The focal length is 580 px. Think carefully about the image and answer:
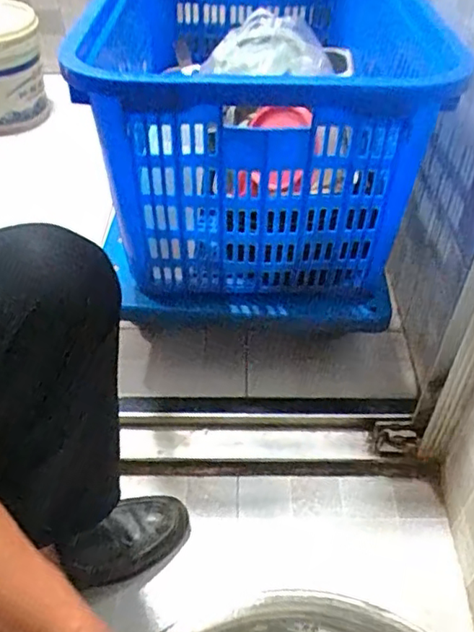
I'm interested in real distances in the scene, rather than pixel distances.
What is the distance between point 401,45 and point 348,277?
1.166ft

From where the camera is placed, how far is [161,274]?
0.831 m

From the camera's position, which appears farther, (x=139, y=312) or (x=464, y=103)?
(x=139, y=312)

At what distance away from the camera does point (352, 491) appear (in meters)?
0.840

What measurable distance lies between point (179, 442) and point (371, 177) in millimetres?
467

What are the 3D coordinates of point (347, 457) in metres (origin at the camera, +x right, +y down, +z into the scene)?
(0.164, 0.211, 0.856)

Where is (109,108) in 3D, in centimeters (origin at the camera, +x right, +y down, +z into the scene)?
(-14.2, -23.1, 64.6)

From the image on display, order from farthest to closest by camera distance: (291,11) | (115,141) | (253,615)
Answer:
(291,11) → (115,141) → (253,615)

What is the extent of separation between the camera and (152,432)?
34.41 inches

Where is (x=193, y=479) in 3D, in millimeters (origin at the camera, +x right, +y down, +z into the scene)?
(-64, 242, 855)

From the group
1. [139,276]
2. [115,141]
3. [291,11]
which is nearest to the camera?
[115,141]

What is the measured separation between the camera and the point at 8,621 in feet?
1.304

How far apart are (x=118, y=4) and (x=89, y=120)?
716 millimetres

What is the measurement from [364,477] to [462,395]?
20.1 centimetres

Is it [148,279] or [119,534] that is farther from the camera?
[148,279]

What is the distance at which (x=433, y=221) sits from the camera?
86.2 cm

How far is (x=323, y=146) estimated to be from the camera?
0.696 metres

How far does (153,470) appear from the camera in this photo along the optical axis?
86.2 centimetres

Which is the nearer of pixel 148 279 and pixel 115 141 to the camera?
pixel 115 141

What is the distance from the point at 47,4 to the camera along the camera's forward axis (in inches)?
61.24

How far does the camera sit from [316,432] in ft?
2.870

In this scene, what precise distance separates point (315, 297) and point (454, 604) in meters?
0.445

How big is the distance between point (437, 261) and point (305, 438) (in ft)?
1.116
